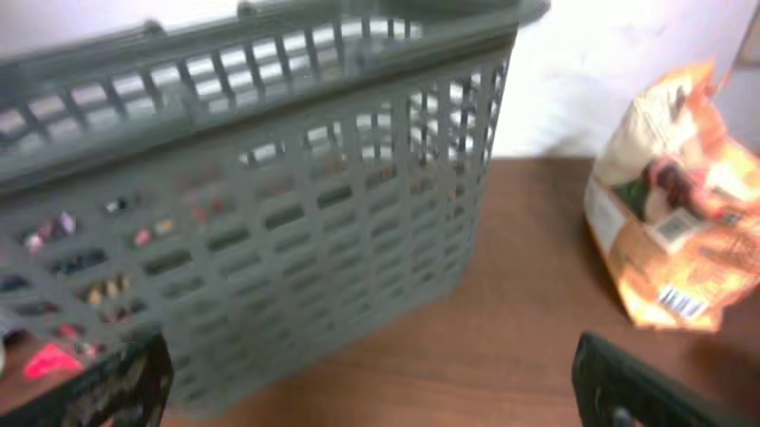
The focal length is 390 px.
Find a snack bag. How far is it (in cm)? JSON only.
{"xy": [671, 203], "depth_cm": 33.4}
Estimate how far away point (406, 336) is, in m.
0.389
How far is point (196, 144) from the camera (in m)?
0.190
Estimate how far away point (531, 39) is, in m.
0.526
